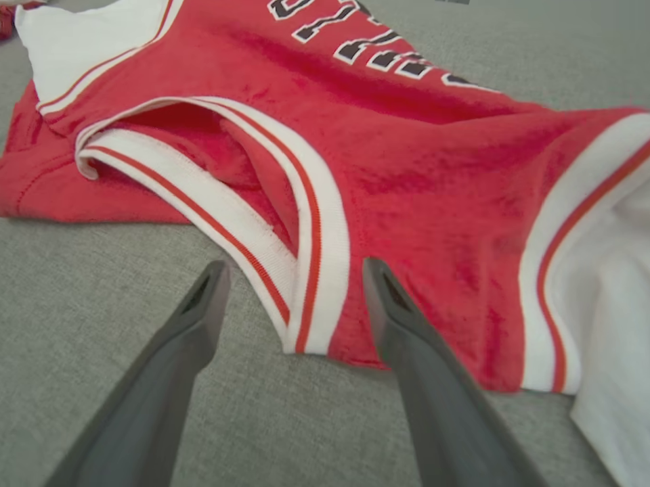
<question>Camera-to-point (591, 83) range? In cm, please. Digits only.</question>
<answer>21.7</answer>
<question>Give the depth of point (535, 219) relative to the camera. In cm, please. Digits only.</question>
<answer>12.0</answer>
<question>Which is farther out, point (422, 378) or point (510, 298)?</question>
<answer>point (510, 298)</answer>
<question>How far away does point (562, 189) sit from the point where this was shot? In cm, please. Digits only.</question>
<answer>11.7</answer>
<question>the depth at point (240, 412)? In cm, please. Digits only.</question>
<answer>11.1</answer>
